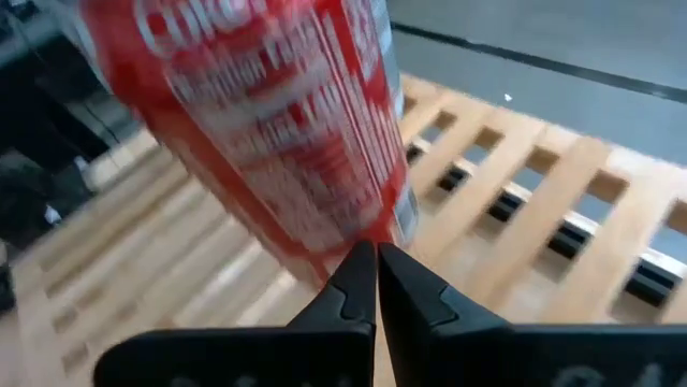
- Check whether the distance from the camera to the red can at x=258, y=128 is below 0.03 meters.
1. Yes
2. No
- 2
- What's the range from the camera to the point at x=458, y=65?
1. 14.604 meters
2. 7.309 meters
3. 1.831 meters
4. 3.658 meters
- 3
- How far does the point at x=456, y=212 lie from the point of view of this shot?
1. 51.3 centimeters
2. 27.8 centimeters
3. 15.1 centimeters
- 3
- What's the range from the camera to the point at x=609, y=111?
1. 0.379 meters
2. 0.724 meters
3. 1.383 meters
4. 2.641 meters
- 3
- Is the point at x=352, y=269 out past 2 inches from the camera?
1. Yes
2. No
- 1
